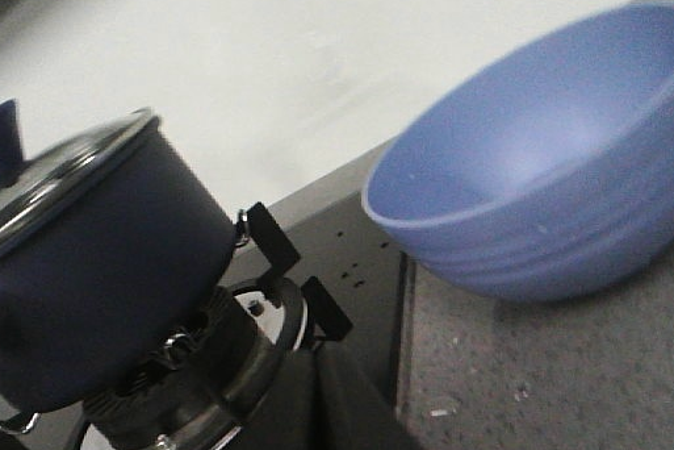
If someone looks at this photo as it is, which side, right or left, should they search for the pot at (92, 245)? -> left
To get the pot at (92, 245) out of the picture by the shortest sideways route, do I slide it left or right? -> left
